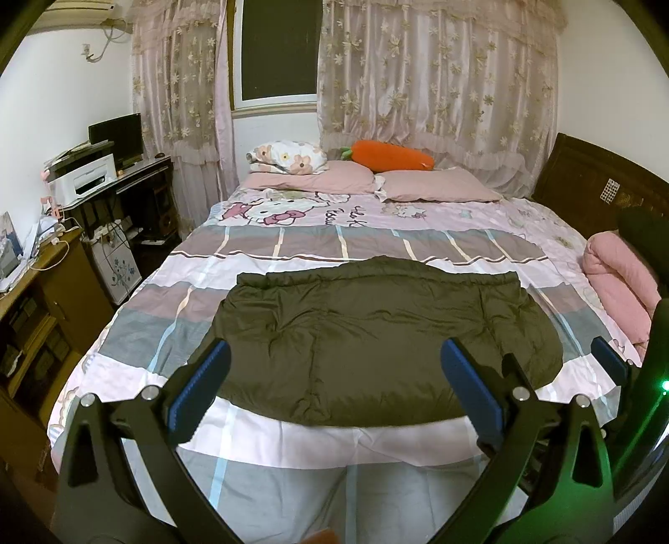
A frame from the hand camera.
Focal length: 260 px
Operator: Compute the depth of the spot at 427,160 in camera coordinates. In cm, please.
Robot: Around 129.3 centimetres
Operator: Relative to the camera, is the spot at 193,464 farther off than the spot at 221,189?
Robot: No
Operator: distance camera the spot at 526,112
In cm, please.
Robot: Around 106.1 centimetres
